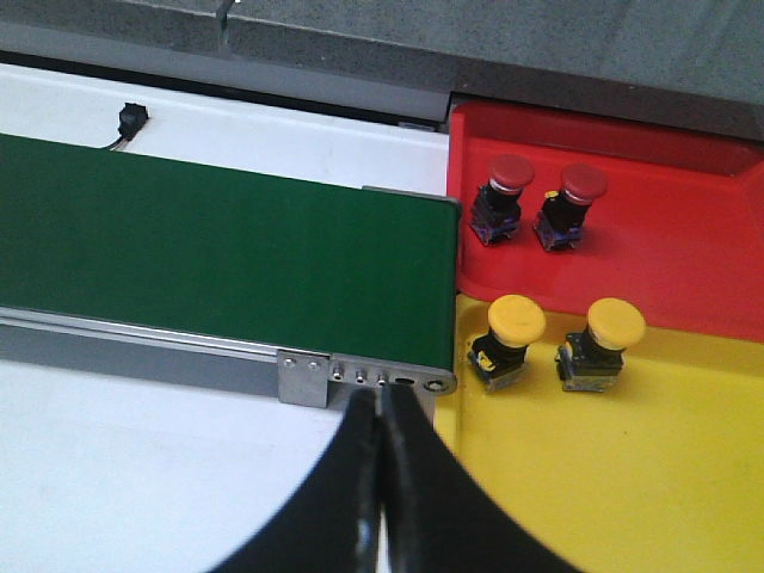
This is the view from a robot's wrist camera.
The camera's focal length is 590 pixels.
- If a level laser beam moves downward across the image from its top, which of the yellow button seen at [516, 316] or the red button seen at [585, 184] does it cross first?
1: the red button
2: the yellow button
- 1
- Taking min over x of the image's centre point and the red tray seen at [672, 244], which would be picked, the object or the centre?
1: the centre
2: the object
- 1
- Would the part of the yellow tray seen at [638, 476] be in the half of this photo touching the neighbouring image if the neighbour went on the right?
1: yes
2: no
- 1
